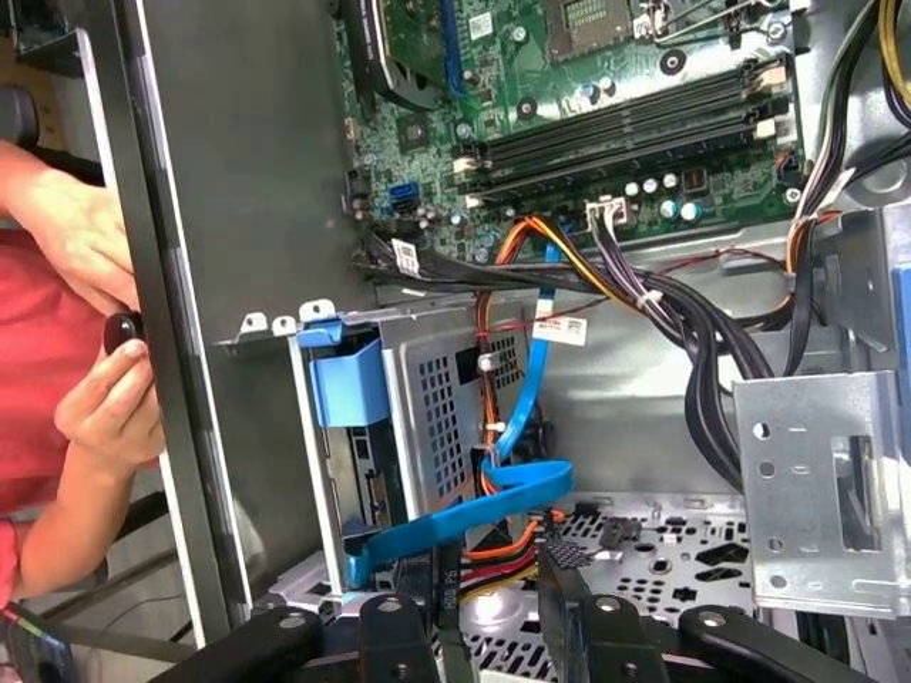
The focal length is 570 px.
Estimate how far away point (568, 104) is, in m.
0.295
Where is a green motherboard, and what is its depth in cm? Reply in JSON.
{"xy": [545, 64], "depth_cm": 29.8}
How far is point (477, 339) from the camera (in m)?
0.275
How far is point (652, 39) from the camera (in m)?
0.271
